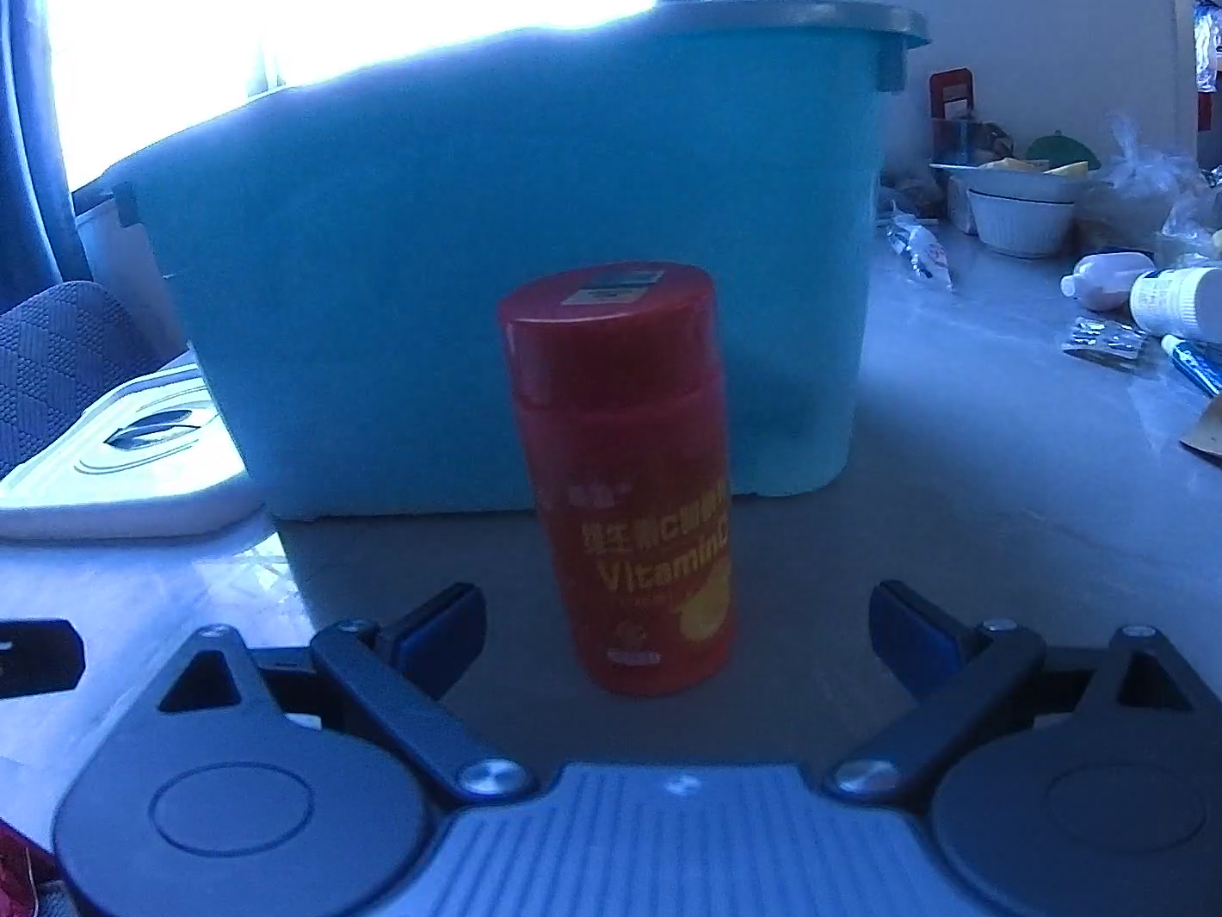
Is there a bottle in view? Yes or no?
yes
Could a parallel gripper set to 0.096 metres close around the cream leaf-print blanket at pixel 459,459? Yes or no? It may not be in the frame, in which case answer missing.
missing
